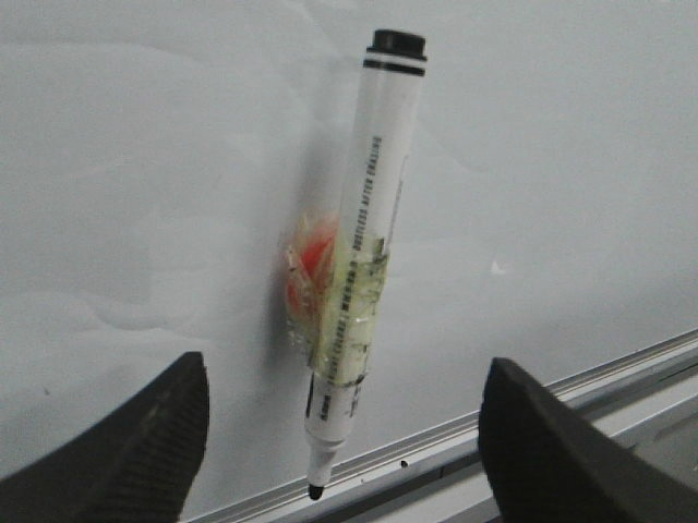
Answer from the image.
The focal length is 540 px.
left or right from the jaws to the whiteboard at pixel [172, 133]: Left.
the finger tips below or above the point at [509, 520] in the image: Above.
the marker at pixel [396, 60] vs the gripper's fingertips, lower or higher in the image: Higher.
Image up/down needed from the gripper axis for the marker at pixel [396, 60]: Up.
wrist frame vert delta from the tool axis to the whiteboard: Up by 0.05 m.
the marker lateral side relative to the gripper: Right.
